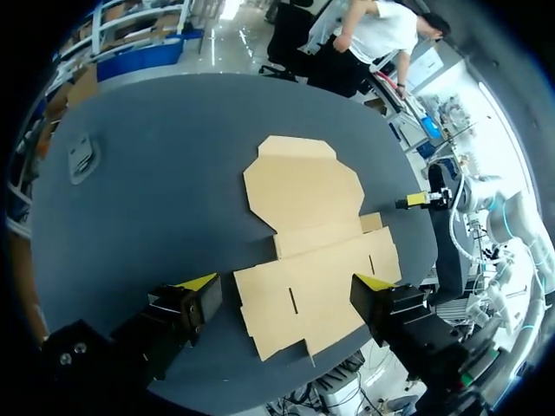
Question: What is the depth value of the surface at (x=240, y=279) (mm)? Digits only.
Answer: 219

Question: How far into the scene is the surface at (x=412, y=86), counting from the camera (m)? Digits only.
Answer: 2.462

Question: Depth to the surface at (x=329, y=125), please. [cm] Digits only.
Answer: 43.5

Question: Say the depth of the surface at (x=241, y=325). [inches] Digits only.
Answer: 8.5

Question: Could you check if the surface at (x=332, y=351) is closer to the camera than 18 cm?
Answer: No.

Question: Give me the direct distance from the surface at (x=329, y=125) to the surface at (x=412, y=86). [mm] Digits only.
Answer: 4155

